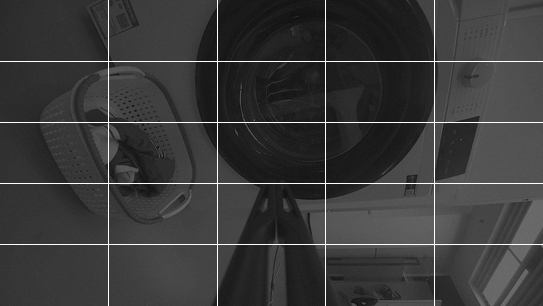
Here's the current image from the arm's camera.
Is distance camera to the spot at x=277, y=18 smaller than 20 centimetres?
no
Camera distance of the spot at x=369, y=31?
Roughly 37.2 centimetres from the viewpoint.
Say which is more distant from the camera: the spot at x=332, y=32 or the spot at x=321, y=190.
The spot at x=321, y=190 is further away.
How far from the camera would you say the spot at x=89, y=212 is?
Somewhere near 43.8 centimetres.
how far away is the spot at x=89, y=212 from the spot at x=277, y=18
Just about 56.1 centimetres.
